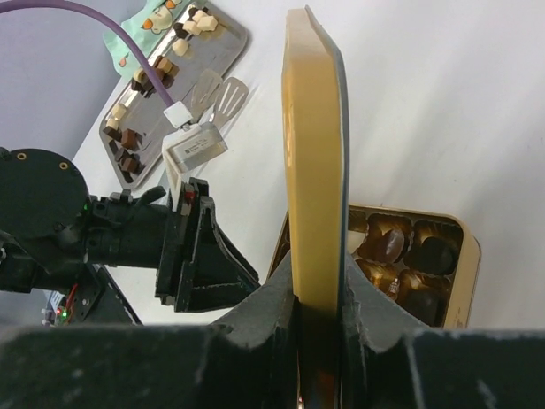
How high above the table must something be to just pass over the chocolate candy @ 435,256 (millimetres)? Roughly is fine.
Approx. 46 mm.
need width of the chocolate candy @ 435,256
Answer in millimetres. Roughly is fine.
Approx. 33 mm.
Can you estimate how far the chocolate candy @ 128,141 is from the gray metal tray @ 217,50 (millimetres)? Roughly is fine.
Approx. 234 mm.
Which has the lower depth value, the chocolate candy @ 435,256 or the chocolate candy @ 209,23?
The chocolate candy @ 435,256.
